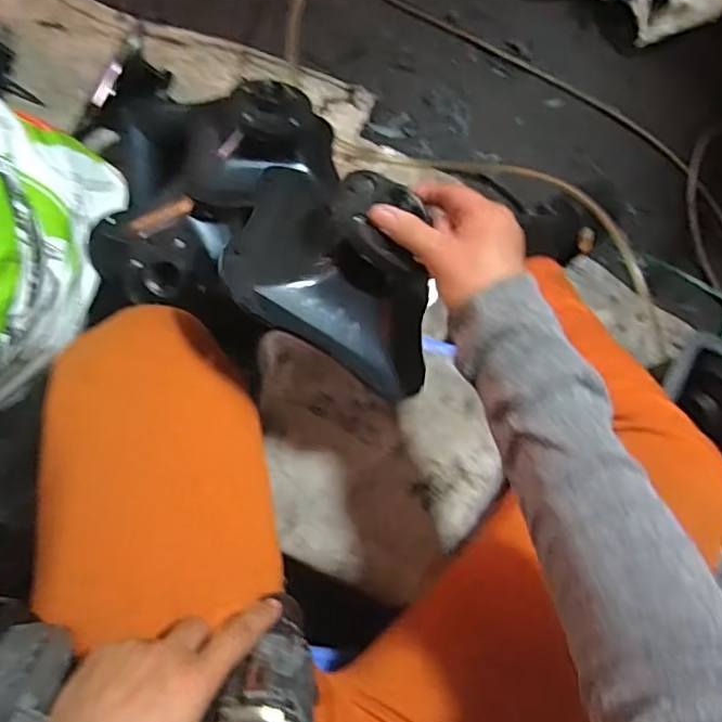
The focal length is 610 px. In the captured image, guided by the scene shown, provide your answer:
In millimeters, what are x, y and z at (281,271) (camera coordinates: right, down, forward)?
(-60, -66, 434)

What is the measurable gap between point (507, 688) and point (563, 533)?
15.9 centimetres

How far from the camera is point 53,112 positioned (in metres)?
0.833

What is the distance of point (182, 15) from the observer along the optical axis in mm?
886

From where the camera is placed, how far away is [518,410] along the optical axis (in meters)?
0.384

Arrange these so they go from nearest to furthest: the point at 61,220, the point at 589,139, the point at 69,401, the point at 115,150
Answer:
the point at 69,401 → the point at 61,220 → the point at 115,150 → the point at 589,139

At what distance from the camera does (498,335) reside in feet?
1.281

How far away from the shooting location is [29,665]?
1.186 feet

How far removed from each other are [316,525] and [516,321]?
286mm

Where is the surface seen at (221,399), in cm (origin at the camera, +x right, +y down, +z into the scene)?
(-11.9, 3.1, 50.4)

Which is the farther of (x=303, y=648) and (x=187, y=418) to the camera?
(x=187, y=418)

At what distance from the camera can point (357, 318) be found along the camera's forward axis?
0.457 m

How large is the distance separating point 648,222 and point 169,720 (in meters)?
0.885

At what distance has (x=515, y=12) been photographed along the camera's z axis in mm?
959

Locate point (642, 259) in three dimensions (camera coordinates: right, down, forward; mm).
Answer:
(398, -149, 908)

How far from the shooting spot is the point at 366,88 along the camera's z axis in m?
0.887

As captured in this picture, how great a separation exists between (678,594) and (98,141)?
85.2 cm

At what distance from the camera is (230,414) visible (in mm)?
508

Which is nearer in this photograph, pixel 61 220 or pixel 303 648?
pixel 303 648

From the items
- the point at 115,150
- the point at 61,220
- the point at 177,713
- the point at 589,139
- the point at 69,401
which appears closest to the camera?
the point at 177,713

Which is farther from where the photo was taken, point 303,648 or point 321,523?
point 321,523

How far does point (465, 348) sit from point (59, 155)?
50.5cm
